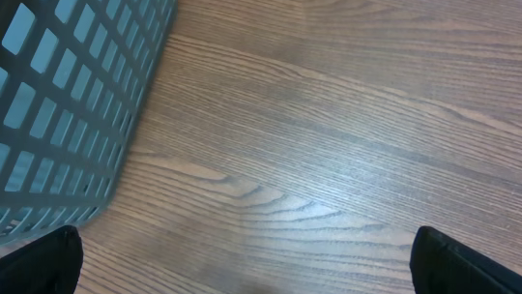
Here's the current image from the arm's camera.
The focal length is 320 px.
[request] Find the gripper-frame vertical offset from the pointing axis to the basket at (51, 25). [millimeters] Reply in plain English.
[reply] The up/down offset of the basket at (51, 25) from the tool axis, in the gripper's own frame, is 48 mm up.
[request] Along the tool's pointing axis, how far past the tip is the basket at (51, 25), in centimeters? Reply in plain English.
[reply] Along the tool axis, the basket at (51, 25) sits beyond the tool tip by 12 cm.
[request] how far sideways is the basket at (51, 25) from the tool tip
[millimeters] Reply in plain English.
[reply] The lateral offset of the basket at (51, 25) from the gripper fingertips is 112 mm to the left.
